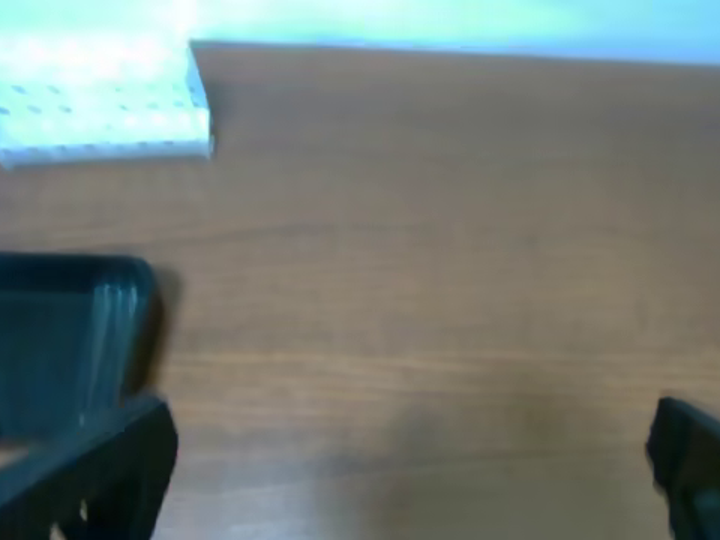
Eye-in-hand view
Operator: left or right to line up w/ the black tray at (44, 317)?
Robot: Left.
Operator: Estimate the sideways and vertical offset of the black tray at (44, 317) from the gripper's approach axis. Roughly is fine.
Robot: The gripper should go 27 centimeters left and 12 centimeters down.
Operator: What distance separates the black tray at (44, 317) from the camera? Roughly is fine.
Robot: Estimated at 35 centimeters.
